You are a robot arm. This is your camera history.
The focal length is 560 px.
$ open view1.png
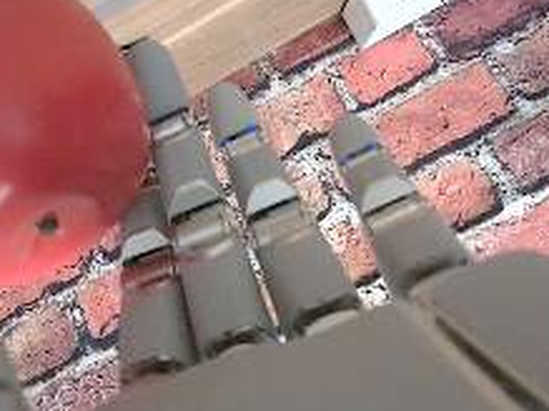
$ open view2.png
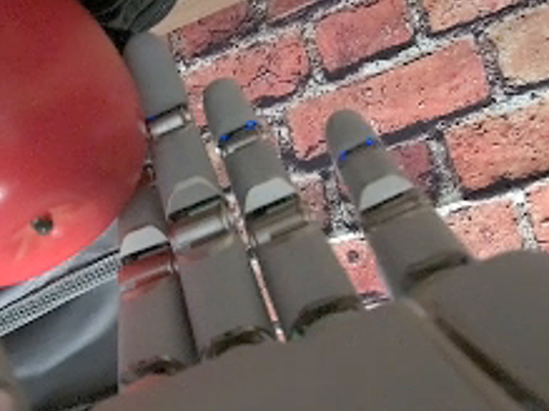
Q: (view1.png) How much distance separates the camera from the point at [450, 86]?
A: 59.6 cm
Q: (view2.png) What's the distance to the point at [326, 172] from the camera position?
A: 57.5 cm
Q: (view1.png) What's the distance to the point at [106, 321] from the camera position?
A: 56.2 cm
